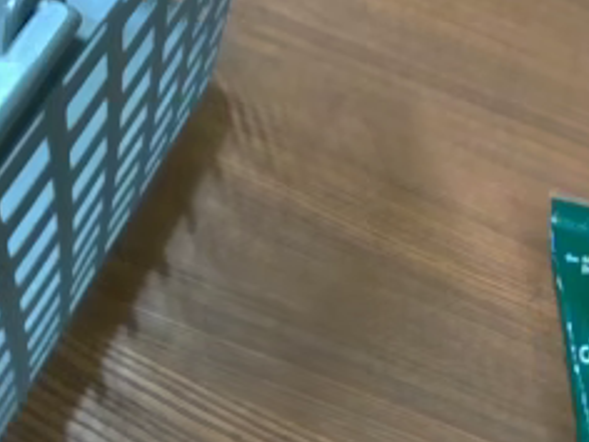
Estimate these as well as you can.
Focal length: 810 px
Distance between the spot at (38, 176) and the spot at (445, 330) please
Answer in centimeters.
29.5 centimeters
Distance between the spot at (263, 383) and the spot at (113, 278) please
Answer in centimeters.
10.2 centimeters
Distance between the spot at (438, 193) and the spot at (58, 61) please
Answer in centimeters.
34.8 centimeters
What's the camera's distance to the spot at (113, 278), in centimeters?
46.0 centimeters
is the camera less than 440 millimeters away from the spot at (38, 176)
Yes
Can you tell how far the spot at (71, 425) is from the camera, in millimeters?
417 millimeters
